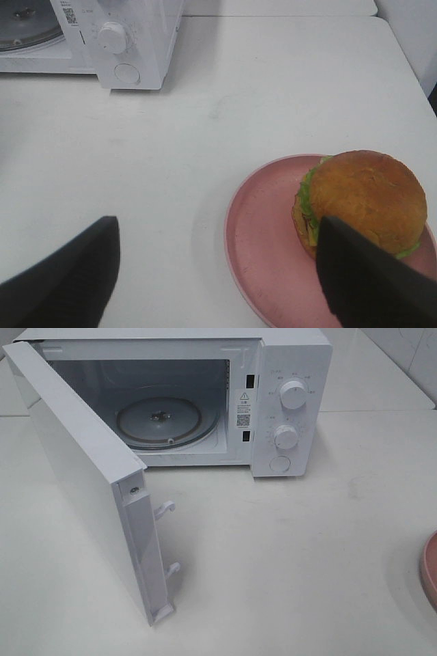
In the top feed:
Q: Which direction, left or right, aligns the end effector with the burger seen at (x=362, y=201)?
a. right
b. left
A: a
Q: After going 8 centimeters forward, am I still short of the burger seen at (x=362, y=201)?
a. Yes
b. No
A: a
